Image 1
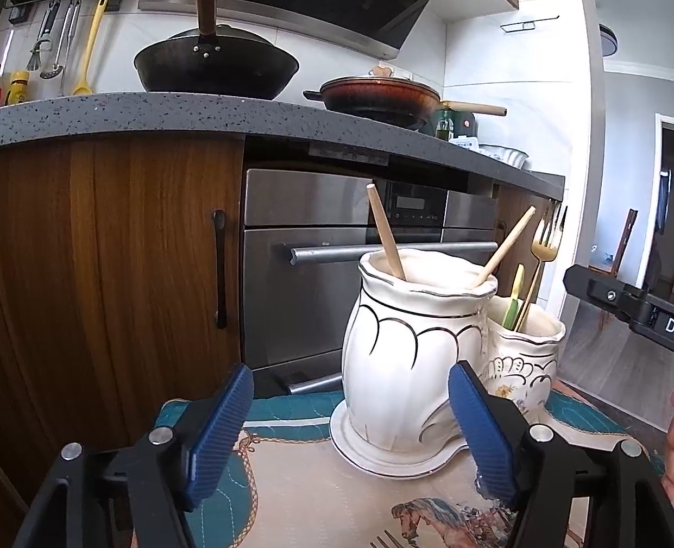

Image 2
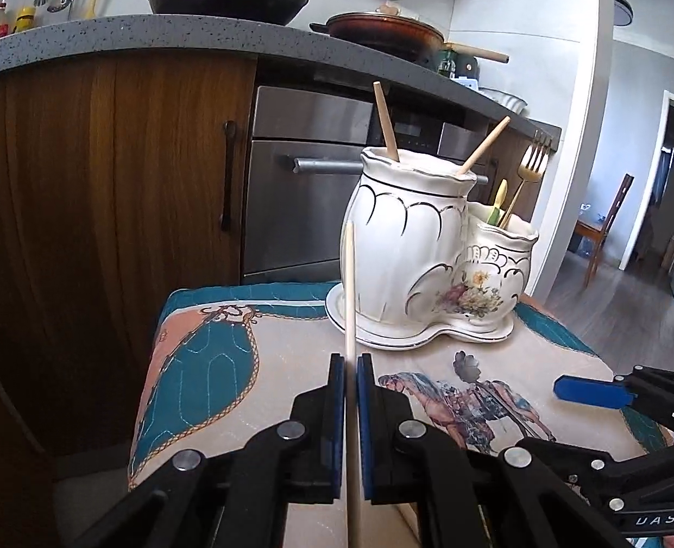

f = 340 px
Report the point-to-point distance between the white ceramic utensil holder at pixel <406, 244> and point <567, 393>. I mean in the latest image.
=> 15.7 centimetres.
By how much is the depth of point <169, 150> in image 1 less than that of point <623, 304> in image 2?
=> 147.6 centimetres.
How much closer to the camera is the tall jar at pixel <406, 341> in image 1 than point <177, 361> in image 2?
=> 4.7 centimetres.
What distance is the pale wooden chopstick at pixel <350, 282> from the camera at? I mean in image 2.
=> 14.9 centimetres.
